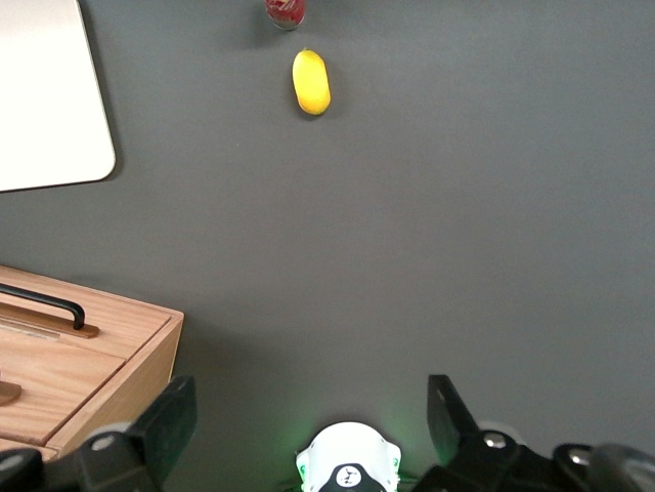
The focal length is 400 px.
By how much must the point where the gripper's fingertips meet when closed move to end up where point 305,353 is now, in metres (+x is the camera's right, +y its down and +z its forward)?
(-0.034, 0.122, 0.495)

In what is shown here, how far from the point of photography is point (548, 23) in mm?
550

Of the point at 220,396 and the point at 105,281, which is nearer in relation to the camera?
the point at 105,281

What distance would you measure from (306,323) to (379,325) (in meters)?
0.118

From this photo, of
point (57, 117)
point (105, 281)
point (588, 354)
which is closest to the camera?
point (57, 117)

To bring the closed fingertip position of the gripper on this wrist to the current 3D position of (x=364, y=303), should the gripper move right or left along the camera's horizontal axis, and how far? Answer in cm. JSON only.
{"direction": "right", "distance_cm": 6.2}

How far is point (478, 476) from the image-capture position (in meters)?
0.080

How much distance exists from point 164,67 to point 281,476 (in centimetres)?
69.9

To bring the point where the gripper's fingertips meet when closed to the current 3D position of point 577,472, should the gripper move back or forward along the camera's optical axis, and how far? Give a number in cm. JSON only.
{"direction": "back", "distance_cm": 7.2}

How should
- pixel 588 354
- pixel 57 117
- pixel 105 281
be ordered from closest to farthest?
pixel 57 117, pixel 105 281, pixel 588 354

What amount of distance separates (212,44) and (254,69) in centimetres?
6.6

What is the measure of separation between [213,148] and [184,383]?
19.63 inches

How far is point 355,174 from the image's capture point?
589mm

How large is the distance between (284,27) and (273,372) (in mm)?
525

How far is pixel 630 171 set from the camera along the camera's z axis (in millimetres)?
592

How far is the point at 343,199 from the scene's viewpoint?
1.957 ft

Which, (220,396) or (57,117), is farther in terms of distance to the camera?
(220,396)

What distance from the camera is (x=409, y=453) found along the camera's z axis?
0.699 meters

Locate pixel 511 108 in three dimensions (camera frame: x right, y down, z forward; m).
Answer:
(0.262, -0.202, 0.572)

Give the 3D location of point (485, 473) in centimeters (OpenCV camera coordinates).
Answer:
(3.2, 4.7, 8.2)

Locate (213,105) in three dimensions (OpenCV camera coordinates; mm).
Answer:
(-171, -203, 565)

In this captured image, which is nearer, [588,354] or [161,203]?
[161,203]

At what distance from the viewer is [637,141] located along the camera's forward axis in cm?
58.2

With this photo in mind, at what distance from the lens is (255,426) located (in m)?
0.680

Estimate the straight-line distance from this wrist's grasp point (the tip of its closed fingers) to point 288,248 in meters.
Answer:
0.462

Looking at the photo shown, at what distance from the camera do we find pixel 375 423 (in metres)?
0.684

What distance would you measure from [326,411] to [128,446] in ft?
2.035
